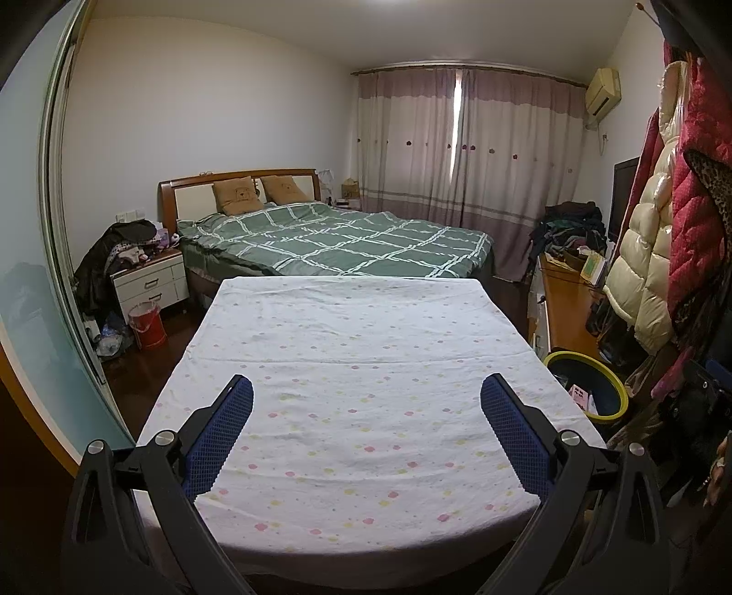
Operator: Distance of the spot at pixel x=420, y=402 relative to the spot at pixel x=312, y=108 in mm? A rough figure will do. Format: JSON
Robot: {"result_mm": 3577}
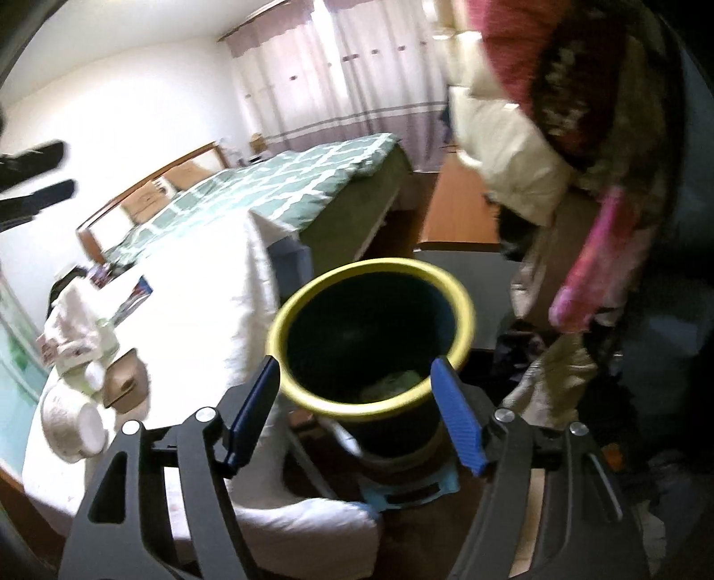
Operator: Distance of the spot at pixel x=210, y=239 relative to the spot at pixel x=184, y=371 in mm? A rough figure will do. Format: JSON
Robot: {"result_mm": 324}
